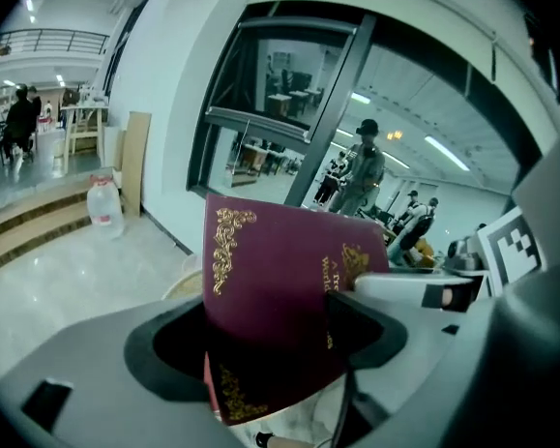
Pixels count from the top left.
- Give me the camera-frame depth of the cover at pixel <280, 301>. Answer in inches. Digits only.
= 3.7
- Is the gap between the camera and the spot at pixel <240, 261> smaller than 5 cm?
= no
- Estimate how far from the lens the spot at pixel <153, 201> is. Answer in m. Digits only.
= 1.033
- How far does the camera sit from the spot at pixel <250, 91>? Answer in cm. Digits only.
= 77.7
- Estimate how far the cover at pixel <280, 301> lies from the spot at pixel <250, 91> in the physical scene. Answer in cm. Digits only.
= 119.3
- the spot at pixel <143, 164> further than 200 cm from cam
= no
